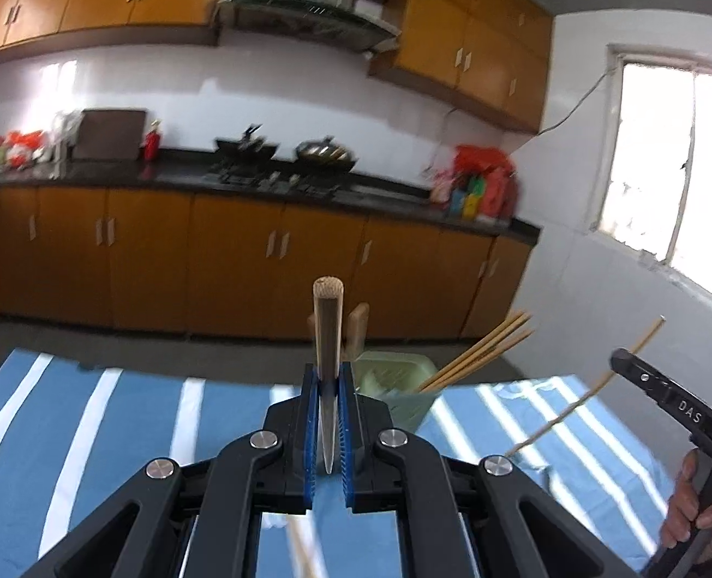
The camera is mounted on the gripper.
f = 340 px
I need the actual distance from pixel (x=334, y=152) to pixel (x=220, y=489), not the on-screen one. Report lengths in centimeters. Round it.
159 cm
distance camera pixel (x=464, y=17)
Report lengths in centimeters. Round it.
135 cm
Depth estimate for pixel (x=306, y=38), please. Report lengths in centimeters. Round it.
145 cm
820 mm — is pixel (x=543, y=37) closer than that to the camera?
nope
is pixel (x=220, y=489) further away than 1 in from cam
yep
